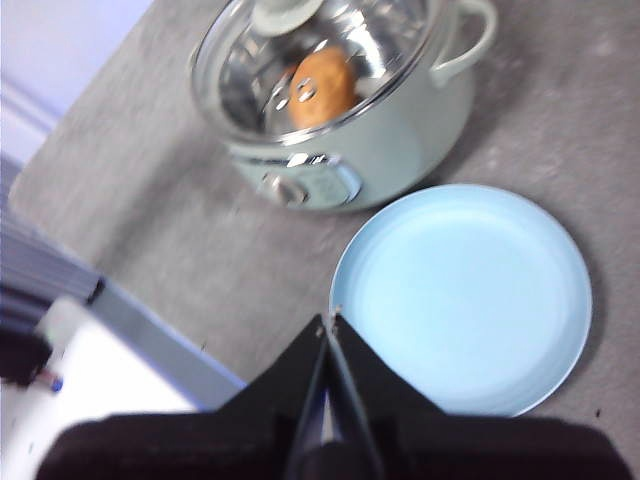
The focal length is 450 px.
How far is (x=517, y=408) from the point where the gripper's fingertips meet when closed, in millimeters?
244

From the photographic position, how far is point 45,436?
0.493 m

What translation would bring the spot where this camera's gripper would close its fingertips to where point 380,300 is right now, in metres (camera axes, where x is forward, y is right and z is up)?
(0.267, 0.047, -0.029)

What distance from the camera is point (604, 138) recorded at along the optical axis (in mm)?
388

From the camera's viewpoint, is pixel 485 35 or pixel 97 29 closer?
pixel 485 35

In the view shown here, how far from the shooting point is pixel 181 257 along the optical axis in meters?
0.529

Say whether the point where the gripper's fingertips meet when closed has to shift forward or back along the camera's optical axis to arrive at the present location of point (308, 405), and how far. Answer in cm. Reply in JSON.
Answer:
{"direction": "back", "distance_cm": 4.6}

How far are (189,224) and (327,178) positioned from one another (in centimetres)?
24.3

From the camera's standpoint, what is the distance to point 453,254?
393mm

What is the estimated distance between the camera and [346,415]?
9.4 centimetres

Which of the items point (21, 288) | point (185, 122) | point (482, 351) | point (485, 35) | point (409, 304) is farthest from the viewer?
point (21, 288)

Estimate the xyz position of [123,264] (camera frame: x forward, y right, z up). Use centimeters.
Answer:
(56.3, -25.5, -3.2)

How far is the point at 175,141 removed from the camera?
63.1cm

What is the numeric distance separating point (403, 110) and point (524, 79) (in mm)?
177

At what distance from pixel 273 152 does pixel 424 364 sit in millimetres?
210

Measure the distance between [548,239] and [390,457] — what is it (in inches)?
13.39

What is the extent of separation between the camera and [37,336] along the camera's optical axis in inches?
21.06

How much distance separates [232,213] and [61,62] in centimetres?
107.6

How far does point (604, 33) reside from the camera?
0.431 m

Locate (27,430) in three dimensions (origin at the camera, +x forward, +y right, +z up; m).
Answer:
(0.506, -0.338, -0.216)

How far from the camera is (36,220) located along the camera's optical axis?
682 mm

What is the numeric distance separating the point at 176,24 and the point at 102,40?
0.671m

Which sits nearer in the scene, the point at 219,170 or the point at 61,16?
the point at 219,170

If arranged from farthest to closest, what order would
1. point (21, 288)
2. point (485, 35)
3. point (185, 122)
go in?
point (21, 288), point (185, 122), point (485, 35)

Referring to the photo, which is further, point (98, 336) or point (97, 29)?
point (97, 29)

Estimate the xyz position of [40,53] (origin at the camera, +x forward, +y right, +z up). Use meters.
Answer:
(1.221, -0.778, 0.502)

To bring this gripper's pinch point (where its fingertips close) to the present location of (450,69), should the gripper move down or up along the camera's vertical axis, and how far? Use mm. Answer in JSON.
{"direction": "up", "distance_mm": 152}
